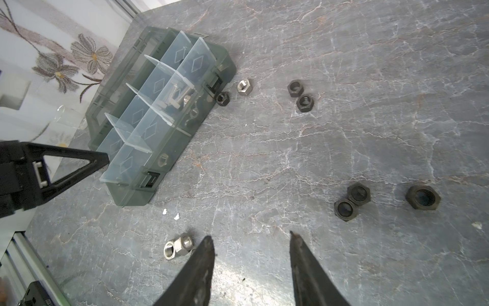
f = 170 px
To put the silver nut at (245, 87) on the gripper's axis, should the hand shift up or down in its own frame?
up
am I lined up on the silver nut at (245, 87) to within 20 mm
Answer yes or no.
no
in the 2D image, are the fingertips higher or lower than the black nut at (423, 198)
lower
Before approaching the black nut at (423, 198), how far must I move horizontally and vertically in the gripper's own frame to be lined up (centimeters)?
16.8 cm to the right, 2.9 cm down
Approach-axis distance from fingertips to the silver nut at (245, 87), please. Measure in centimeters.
25.2 cm
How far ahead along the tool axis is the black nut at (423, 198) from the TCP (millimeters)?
64 mm
